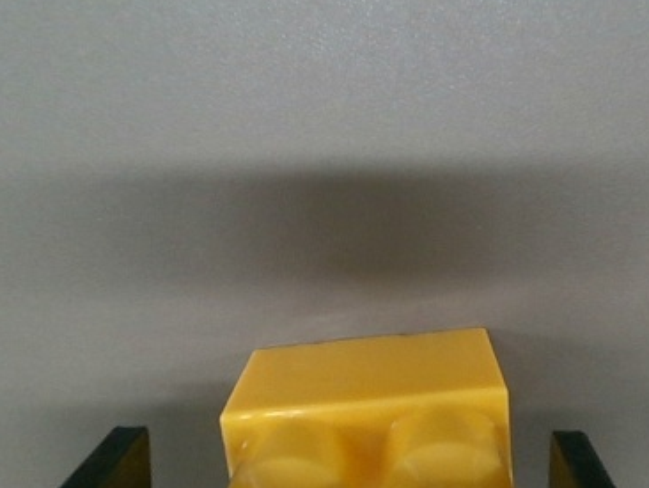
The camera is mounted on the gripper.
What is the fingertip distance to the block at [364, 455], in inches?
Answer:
roughly 0.6 inches
